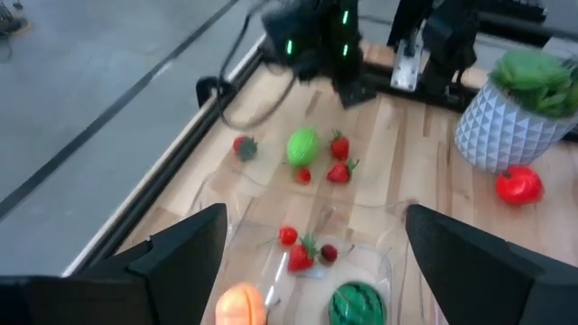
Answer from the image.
From the wrist camera's view, which side of the strawberry at (340, 172) faces away from the gripper: right or left?
[1] left
[2] right
=> [2] right
Compared with the strawberry at (340, 172), does the dark green striped melon at (358, 308) need the focus ring turned more toward minimum focus?
[1] yes
[2] no
=> [1] yes
If the gripper and the strawberry at (340, 172) were listed in the camera's left-to-right order, would the strawberry at (340, 172) come last?
[1] yes
[2] no
=> [1] yes
In the camera's view, would moving the gripper a little to the right bring it sideways nearer to the dark green striped melon at (358, 308)?
[1] yes
[2] no
=> [1] yes
